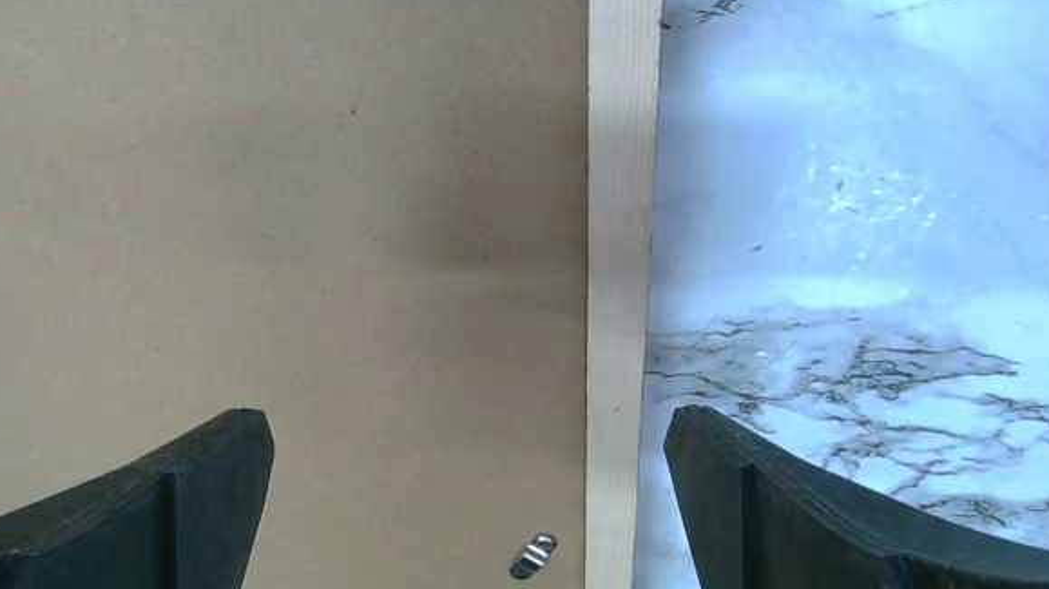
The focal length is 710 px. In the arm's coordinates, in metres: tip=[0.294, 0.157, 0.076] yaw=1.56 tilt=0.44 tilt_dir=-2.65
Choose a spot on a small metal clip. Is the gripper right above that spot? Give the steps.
Small metal clip: pixel (535, 555)
Spot straight below the gripper: (520, 308)
Error right in the image ≈ 0.006 m
Error up in the image ≈ -0.093 m
Image right, in the arm's axes = (cos(yaw), sin(yaw)) = (cos(1.56), sin(1.56)) = (0.011, 1.000)
Image up, in the arm's axes = (-sin(yaw), cos(yaw)) = (-1.000, 0.011)
Move = error right × image right + error up × image up = 0.006 × (0.011, 1.000) + (-0.093) × (-1.000, 0.011) = (0.093, 0.005) m
Goal = tip + move = (0.294, 0.157) + (0.093, 0.005) = (0.387, 0.162) m
Length of the move = √(0.093² + 0.005²) = 0.093 m
Lined up (within 0.02 m)? 0.093 ≥ 0.02, so no
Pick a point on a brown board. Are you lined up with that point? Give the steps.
Brown board: pixel (249, 145)
Spot straight below the gripper: (520, 308)
Error right in the image ≈ -0.076 m
Error up in the image ≈ 0.041 m
Image right, in the arm's axes = (cos(yaw), sin(yaw)) = (cos(1.56), sin(1.56)) = (0.011, 1.000)
Image up, in the arm's axes = (-sin(yaw), cos(yaw)) = (-1.000, 0.011)
Move = error right × image right + error up × image up = -0.076 × (0.011, 1.000) + 0.041 × (-1.000, 0.011) = (-0.042, -0.076) m
Goal = tip + move = (0.294, 0.157) + (-0.042, -0.076) = (0.252, 0.081) m
Length of the move = √((-0.042)² + (-0.076)²) = 0.087 m
Lined up (within 0.02 m)? 0.087 ≥ 0.02, so no
